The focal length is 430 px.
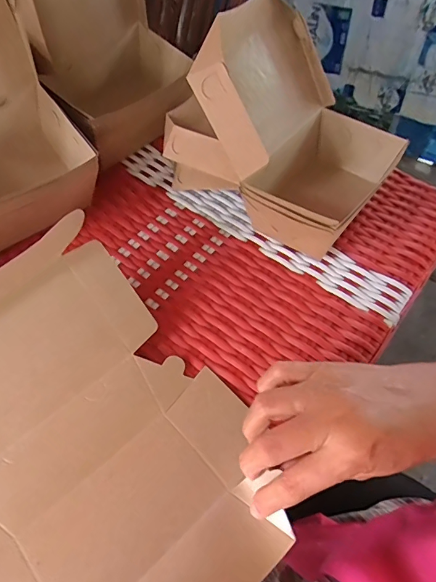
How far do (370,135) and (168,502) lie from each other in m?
0.370

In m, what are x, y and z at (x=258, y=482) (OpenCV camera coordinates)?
(0.026, 0.123, 0.274)

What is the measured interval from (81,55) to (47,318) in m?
0.291

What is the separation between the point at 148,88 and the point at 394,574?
499mm

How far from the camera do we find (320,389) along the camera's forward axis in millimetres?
262

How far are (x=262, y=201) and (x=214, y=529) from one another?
0.827 feet

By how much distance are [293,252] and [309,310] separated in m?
0.062

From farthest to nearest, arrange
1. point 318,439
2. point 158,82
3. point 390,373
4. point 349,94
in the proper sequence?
point 349,94
point 158,82
point 390,373
point 318,439

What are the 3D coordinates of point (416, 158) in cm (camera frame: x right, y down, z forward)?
(74.1, -49.1, 166.0)

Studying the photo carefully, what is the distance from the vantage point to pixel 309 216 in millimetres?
355

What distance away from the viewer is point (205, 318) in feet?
1.185

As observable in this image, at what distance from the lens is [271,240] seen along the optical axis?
0.413 metres

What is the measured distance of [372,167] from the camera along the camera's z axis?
445 millimetres

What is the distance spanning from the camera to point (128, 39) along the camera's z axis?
0.464 metres

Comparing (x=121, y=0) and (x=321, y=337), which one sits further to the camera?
(x=121, y=0)

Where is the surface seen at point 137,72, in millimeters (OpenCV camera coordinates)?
(-90, -243, 488)

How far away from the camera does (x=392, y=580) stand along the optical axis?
0.802ft

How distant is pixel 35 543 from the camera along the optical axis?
0.258 m

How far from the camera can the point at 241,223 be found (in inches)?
16.67

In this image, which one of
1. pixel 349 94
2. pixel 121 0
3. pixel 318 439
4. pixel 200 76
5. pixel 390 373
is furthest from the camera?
pixel 349 94

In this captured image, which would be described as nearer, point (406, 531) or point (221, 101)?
point (406, 531)

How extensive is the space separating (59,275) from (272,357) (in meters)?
0.176

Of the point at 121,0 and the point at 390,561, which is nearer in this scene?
the point at 390,561
